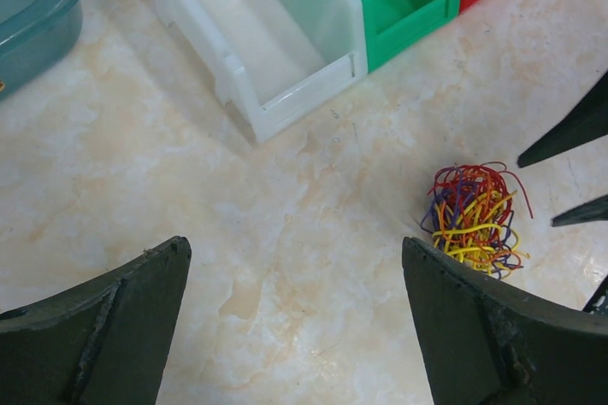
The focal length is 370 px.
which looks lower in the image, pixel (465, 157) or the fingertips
the fingertips

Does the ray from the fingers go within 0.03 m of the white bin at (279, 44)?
nope

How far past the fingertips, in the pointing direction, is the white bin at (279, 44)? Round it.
0.26 m

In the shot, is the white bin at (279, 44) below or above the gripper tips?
above

